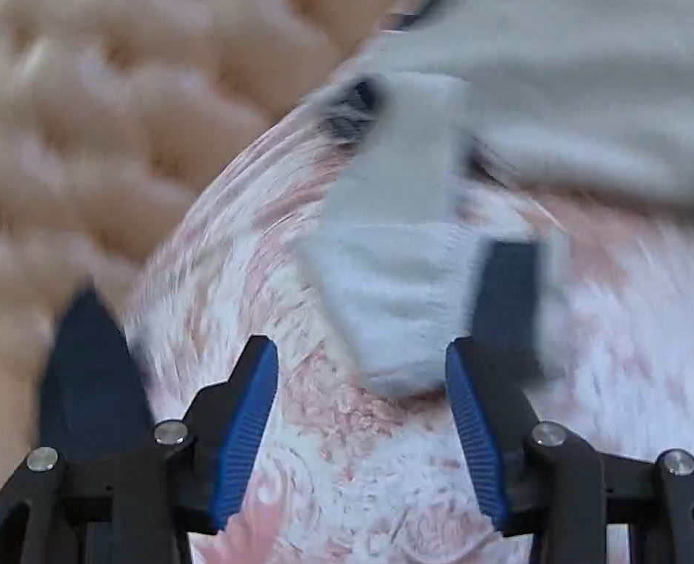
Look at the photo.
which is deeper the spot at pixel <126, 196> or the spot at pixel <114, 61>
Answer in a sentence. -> I'd go with the spot at pixel <126, 196>.
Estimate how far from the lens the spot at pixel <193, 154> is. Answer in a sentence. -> That's 53.2 cm.
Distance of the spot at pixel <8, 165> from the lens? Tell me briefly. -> About 45.2 cm from the camera.
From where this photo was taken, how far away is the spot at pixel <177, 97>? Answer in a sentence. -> It's about 49.5 cm away.
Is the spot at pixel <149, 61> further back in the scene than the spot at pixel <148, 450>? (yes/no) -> Yes.
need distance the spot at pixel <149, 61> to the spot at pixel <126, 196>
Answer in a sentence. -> That's roughly 17.1 cm.
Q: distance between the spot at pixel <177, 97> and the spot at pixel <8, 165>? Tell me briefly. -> Somewhere around 24.6 cm.
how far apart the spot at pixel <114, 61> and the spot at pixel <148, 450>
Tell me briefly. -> 53.6 cm or so.
